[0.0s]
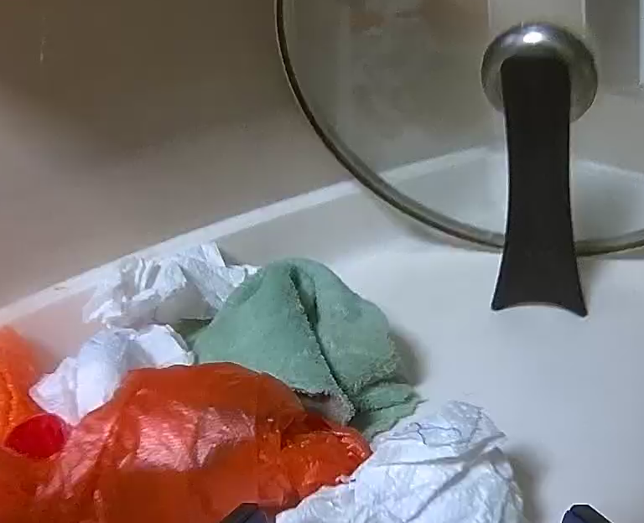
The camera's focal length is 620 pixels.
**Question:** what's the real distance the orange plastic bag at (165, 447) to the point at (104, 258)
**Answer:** 207 mm

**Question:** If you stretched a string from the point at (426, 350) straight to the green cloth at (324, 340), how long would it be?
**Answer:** 77 mm

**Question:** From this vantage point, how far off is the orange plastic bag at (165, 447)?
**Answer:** 210 mm

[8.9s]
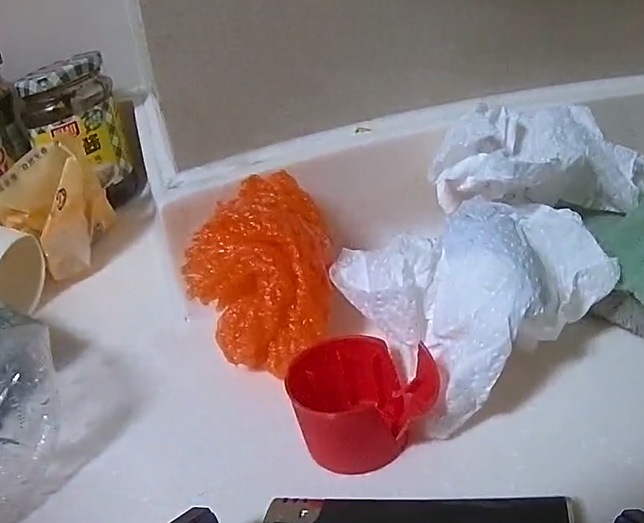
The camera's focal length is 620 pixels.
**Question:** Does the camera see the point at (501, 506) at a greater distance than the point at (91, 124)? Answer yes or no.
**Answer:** no

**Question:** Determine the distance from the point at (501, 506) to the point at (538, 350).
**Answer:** 75 mm

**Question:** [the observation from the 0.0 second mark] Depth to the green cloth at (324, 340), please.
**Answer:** 296 mm

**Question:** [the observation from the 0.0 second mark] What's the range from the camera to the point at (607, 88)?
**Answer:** 449 mm

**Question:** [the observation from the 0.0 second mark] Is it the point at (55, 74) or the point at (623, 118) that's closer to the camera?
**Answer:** the point at (55, 74)

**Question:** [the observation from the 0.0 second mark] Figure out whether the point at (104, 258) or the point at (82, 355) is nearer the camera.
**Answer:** the point at (82, 355)

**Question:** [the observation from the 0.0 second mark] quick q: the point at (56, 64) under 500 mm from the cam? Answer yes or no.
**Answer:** yes

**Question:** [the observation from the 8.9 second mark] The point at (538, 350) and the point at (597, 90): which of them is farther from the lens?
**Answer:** the point at (597, 90)

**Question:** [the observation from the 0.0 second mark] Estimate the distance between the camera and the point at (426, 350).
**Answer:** 346 mm

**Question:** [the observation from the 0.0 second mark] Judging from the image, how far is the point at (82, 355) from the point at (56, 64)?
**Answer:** 172 mm

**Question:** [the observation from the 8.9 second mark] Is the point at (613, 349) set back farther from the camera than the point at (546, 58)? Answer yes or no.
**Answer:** no

